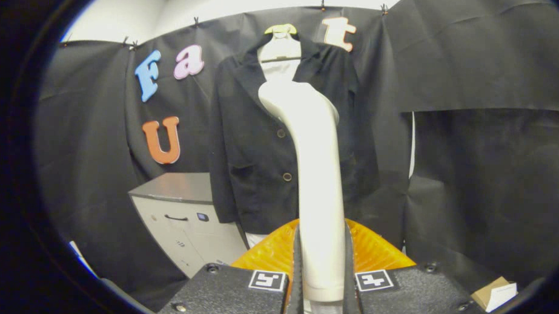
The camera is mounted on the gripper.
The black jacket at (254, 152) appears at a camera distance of 516mm.
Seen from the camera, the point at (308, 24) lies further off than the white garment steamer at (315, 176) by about 702mm.
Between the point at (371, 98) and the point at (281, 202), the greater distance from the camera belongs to the point at (371, 98).
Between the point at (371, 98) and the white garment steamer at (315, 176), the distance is 989mm.
